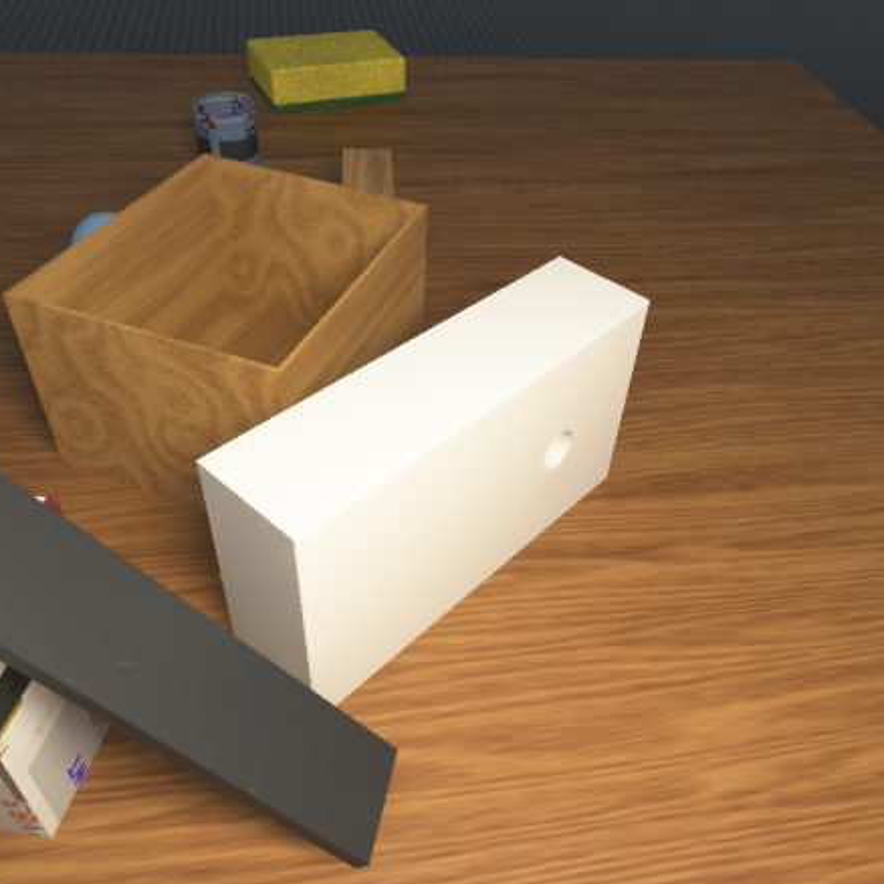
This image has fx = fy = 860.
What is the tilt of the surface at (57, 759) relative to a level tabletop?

90 degrees

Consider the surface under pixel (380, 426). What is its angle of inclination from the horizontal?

0 degrees

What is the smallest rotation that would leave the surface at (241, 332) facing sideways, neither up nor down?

90 degrees

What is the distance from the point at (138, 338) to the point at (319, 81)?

456 millimetres

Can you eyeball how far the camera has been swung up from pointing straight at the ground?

48 degrees

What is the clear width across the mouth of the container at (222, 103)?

36 millimetres

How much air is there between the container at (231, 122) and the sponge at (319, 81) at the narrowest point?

93 millimetres

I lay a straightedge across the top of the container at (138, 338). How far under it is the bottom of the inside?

89 millimetres

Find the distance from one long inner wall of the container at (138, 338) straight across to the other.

116 millimetres

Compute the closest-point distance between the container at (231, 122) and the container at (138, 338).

148 millimetres

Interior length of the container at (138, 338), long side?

140 millimetres

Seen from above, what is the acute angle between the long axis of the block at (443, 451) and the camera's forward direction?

41 degrees

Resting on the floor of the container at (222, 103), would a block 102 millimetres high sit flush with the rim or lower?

no

